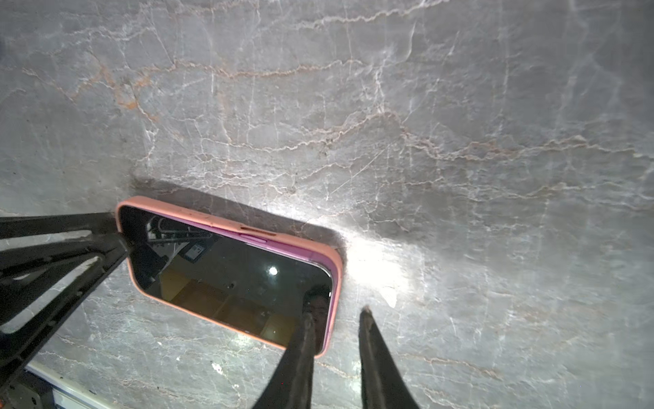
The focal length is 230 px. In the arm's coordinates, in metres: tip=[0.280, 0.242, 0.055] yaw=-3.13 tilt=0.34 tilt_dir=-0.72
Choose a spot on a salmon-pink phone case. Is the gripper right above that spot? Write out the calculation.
Salmon-pink phone case: at (300, 249)
Spot straight below the gripper: (352, 267)
Gap right in the picture: about -0.028 m
Gap up in the picture: about 0.012 m
Picture right, in the arm's axes = (cos(yaw), sin(yaw)) = (cos(-3.13), sin(-3.13)) = (-1.000, -0.012)
Picture up, in the arm's axes = (-sin(yaw), cos(yaw)) = (0.012, -1.000)
Move = gap right * picture right + gap up * picture up = -0.028 * (-1.000, -0.012) + 0.012 * (0.012, -1.000) = (0.028, -0.012) m
Goal = tip + move = (0.280, 0.242) + (0.028, -0.012) = (0.308, 0.230) m
Distance to move = sqrt(0.028^2 + (-0.012)^2) = 0.030 m
Lined up (within 0.02 m)? 0.030 >= 0.02, so no
